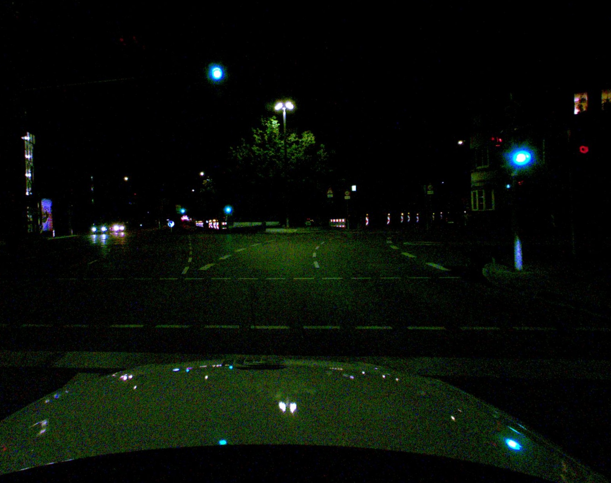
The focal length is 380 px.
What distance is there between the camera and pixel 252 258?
14274 millimetres

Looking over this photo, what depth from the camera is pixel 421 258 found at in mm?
13473

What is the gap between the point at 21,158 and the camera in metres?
58.4

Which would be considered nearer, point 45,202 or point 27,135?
point 27,135

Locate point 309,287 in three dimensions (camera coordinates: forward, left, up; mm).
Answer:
(8341, -41, -965)

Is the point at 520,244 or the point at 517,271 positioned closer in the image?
the point at 517,271

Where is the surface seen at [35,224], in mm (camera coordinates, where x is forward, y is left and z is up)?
(33492, 26156, 1558)

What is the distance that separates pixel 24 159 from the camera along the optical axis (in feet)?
197

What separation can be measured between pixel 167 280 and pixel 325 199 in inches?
1382

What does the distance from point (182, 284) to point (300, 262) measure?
4711mm

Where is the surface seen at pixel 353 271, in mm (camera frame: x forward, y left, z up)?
(10801, -1257, -789)

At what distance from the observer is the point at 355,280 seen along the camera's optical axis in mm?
9281

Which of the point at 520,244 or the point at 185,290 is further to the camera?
the point at 520,244

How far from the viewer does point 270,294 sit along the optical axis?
24.8ft

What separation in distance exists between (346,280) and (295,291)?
1.98m

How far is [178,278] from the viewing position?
30.8 feet

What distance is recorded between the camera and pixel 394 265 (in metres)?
11.8

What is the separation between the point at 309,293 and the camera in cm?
775

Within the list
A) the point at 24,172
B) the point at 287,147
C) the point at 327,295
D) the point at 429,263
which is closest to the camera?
the point at 327,295

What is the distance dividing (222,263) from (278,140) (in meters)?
29.7

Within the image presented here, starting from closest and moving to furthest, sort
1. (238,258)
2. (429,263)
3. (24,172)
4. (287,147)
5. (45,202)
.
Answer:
(429,263), (238,258), (45,202), (287,147), (24,172)

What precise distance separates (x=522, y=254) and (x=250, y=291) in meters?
10.4

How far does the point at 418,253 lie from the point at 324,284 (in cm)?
729
